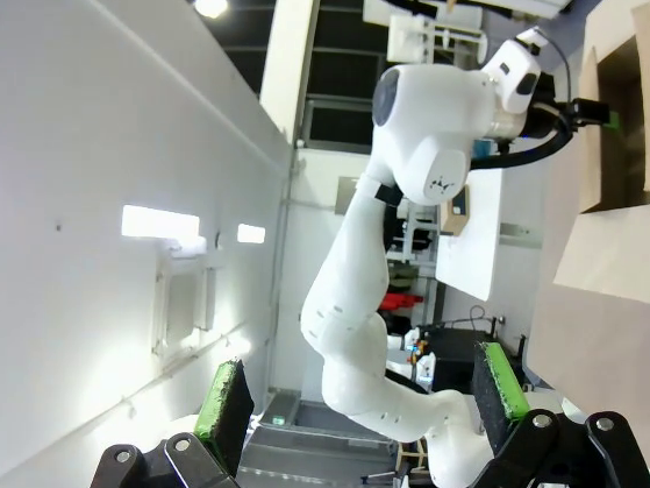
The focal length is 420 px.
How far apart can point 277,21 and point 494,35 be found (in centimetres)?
277.0

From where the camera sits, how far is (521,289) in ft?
9.255

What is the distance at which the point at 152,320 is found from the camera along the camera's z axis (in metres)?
2.519

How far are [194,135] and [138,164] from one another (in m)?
0.727

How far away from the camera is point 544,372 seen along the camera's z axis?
844mm

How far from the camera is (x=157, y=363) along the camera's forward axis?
2601 mm

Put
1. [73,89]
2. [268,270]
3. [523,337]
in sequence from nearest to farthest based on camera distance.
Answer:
[73,89], [523,337], [268,270]

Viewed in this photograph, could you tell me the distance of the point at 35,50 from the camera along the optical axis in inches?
51.45

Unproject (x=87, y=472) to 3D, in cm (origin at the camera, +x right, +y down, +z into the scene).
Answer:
(-129.2, 120.0, 178.5)

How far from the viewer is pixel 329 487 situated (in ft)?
12.713

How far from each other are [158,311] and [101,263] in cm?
69.1

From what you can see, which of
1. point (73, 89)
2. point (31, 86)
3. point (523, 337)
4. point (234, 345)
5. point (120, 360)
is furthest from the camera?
point (234, 345)

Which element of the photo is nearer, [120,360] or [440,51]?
[120,360]

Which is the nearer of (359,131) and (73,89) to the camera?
(73,89)

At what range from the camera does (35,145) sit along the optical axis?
4.688 feet

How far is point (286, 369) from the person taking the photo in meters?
5.676

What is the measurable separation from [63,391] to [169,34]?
84.47 inches

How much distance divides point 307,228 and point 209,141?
2595 millimetres

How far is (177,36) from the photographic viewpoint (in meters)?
2.456

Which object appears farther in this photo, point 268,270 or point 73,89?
point 268,270

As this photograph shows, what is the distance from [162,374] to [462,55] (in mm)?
4600

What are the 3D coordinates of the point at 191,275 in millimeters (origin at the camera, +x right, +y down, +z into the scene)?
(-1003, 229, 3061)

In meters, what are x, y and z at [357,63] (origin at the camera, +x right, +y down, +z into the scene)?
(0.424, -2.454, 5.394)
